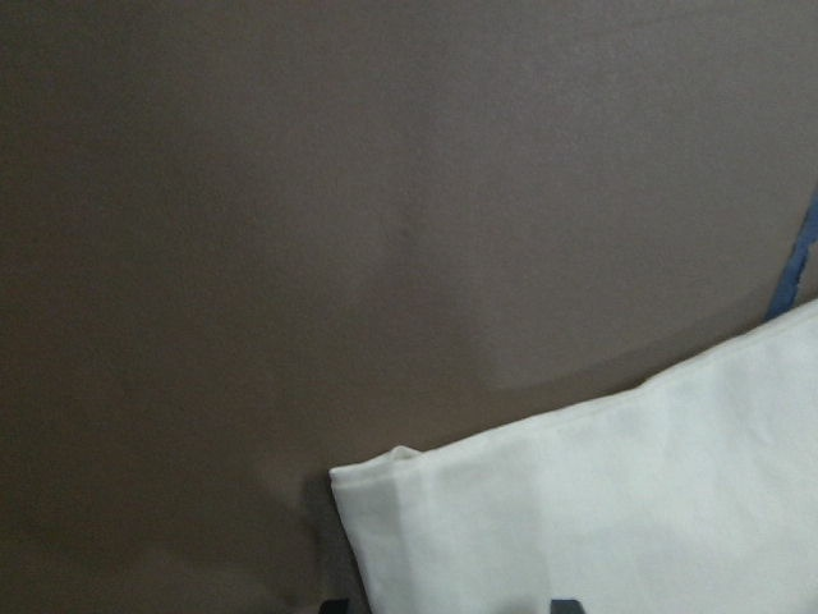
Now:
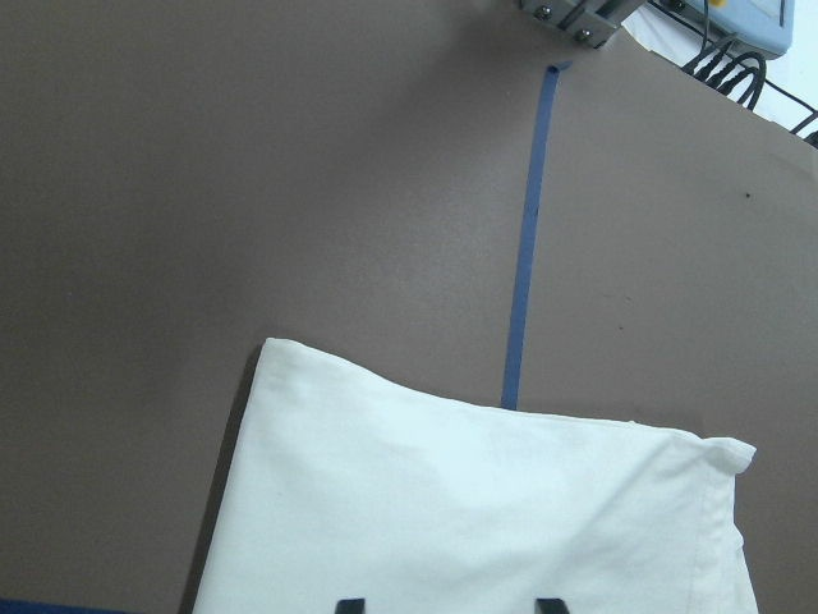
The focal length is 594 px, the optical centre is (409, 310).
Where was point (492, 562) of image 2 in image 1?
out of view
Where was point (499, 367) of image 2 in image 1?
out of view
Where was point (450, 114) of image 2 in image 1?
out of view
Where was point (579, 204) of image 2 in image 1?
out of view
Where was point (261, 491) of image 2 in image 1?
out of view
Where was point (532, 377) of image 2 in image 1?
out of view
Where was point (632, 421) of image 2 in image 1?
out of view
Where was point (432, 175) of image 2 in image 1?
out of view
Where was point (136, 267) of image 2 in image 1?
out of view
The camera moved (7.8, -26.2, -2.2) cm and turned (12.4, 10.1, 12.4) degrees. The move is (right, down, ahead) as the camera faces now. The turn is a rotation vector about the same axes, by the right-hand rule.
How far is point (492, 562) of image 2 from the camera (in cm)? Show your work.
Same point in image 1: out of view, so can't triangulate
Depth ≈ 29.0 cm
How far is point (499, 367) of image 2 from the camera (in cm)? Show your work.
Same point in image 1: out of view, so can't triangulate
Depth ≈ 32.0 cm
